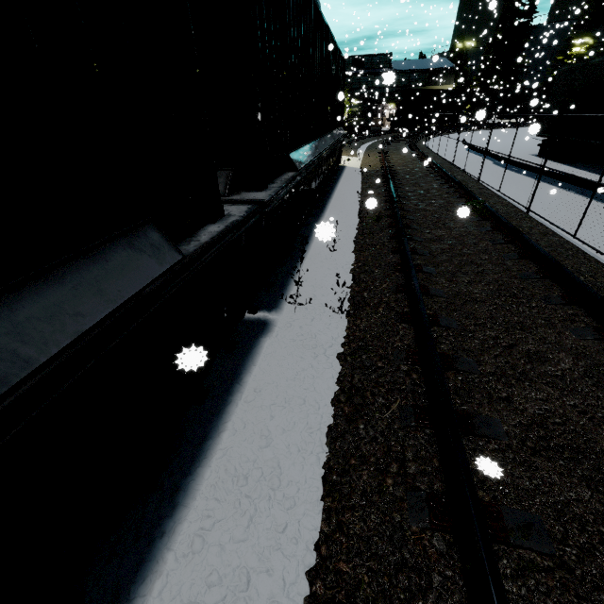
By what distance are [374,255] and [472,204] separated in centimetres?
380

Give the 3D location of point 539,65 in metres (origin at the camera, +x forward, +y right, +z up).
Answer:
(50.22, 39.47, 39.31)

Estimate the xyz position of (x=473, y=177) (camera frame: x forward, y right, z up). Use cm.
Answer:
(1177, 667, 483)

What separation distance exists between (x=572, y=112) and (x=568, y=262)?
12948 millimetres

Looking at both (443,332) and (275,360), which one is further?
(443,332)

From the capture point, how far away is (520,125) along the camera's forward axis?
3969cm

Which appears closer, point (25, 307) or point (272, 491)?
point (25, 307)

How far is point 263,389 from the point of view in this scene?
2809mm

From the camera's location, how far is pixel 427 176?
38.7 ft

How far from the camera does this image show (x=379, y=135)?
32.7 metres

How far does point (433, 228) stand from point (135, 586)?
273 inches

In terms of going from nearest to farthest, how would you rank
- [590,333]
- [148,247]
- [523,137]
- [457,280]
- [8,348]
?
[8,348], [148,247], [590,333], [457,280], [523,137]

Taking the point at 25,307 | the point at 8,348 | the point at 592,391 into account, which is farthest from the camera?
the point at 592,391

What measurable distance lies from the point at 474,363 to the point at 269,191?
287cm

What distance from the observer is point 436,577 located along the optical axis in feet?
5.43

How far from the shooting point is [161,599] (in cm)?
160

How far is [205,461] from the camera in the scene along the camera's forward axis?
2215mm

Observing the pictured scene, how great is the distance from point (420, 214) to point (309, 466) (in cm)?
685

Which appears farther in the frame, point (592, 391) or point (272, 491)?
point (592, 391)

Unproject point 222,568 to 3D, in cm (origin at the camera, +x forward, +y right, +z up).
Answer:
(172, -46, -152)

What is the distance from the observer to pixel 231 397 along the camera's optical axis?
8.84ft

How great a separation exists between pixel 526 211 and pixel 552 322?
5591mm

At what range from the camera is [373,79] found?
160 ft
